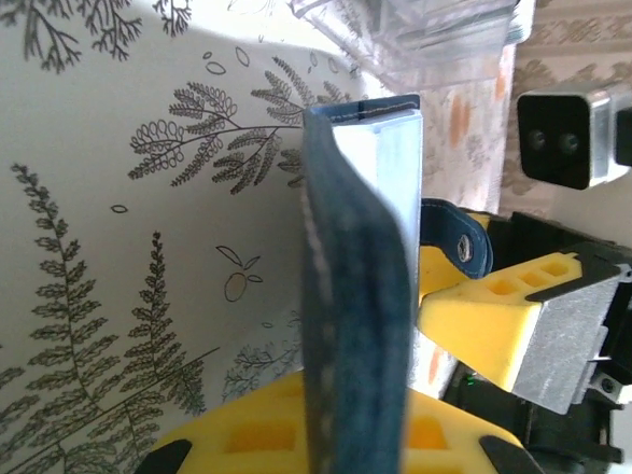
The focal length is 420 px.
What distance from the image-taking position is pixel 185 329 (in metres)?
0.098

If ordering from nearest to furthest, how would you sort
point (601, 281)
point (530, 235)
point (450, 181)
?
point (601, 281) → point (530, 235) → point (450, 181)

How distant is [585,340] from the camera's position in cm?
14.9

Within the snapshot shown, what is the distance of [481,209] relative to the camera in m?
0.486

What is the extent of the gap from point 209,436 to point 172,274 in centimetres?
3.9

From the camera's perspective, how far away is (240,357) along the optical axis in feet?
0.388

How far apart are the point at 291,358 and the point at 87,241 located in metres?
0.085

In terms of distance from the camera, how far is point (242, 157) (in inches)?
4.25

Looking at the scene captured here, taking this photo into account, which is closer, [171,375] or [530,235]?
[171,375]

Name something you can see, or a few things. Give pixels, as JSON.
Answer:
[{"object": "cover", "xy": [355, 302]}, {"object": "small clear plastic stand", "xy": [409, 16]}]

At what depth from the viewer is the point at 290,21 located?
0.386 ft

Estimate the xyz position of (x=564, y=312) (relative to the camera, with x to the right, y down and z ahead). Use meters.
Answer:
(0.085, 0.026, 0.140)

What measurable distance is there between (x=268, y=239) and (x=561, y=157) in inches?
5.41

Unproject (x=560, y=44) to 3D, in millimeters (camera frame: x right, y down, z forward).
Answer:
(361, -284, 605)

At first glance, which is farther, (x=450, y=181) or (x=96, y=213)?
(x=450, y=181)

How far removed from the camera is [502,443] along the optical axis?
59mm

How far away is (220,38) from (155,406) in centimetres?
8.4

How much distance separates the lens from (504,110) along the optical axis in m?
0.558
